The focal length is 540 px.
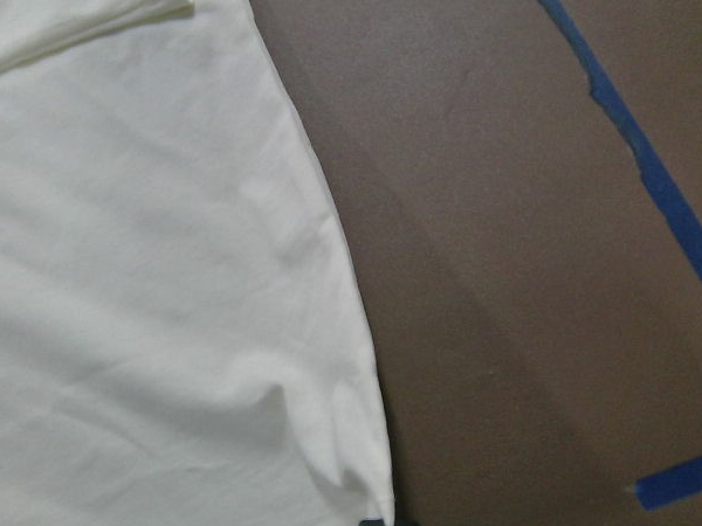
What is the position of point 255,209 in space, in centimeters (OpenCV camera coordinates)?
(-4.2, -2.4, 23.8)

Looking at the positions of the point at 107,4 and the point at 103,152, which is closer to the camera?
the point at 103,152

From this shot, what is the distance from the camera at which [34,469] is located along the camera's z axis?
0.750 feet

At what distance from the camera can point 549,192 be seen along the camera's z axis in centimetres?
21.6

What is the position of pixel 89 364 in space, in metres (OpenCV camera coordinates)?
(-0.113, 0.044, 0.233)

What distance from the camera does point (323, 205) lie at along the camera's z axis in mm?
232

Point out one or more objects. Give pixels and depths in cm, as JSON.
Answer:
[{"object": "cloth", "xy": [143, 274], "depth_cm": 24.0}]

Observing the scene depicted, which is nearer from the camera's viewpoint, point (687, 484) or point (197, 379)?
point (687, 484)

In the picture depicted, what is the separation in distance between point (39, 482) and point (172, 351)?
0.079 m

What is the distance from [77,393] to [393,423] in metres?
0.136

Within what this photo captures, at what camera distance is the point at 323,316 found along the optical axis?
0.220 metres

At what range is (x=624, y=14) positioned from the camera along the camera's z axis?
0.227 m

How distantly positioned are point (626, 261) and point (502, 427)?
0.078 metres

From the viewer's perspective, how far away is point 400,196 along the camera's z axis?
228mm

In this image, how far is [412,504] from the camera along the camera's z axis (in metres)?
0.199

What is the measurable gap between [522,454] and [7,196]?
0.855 feet

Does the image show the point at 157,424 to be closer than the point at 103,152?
Yes

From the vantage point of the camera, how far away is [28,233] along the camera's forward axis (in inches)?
10.06
